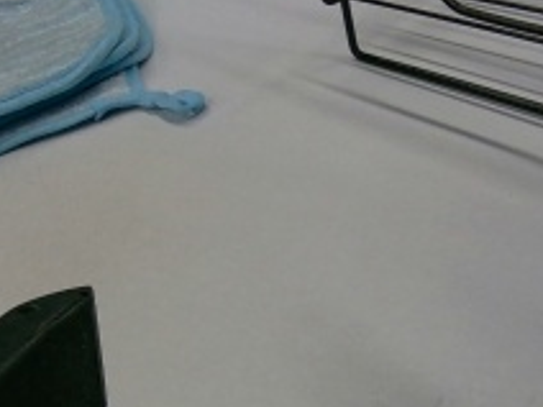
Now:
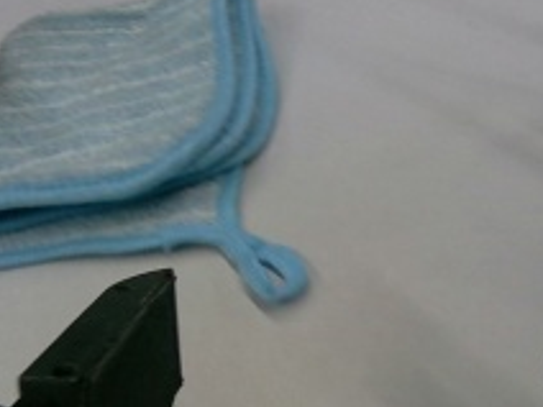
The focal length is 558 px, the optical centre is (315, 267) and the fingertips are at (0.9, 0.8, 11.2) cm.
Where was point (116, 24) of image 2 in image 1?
[5, 9]
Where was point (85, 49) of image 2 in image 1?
out of view
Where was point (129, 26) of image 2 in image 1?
[17, 9]
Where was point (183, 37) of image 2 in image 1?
out of view
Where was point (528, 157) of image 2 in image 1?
[284, 91]
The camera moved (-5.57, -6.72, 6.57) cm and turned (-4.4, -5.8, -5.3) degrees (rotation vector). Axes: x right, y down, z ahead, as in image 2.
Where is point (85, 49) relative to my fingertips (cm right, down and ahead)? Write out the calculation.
Match in image 1: out of view, so can't triangulate
Depth ≈ 28.3 cm
Right of the camera = (x - centre x) × depth / focal length = (85 - 315) × 28.3 / 558 = -11.7 cm
Down from the camera = (y - centre y) × depth / focal length = (49 - 267) × 28.3 / 558 = -11.1 cm
From the fingertips = (right, down, depth) - fingertips = (-11.7, -11.1, 28.3) - (0.9, 0.8, 11.2) = (-12.6, -11.9, 17.1) cm
Is that point where the fingertips would close? no
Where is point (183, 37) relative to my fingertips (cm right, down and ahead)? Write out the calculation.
Match in image 1: out of view, so can't triangulate
Depth ≈ 27.1 cm
Right of the camera ≈ -6.5 cm
Down from the camera ≈ -11.3 cm
From the fingertips = (right, down, depth) - fingertips = (-6.5, -11.3, 27.1) - (0.9, 0.8, 11.2) = (-7.4, -12.1, 15.9) cm
Is that point where the fingertips would close? no
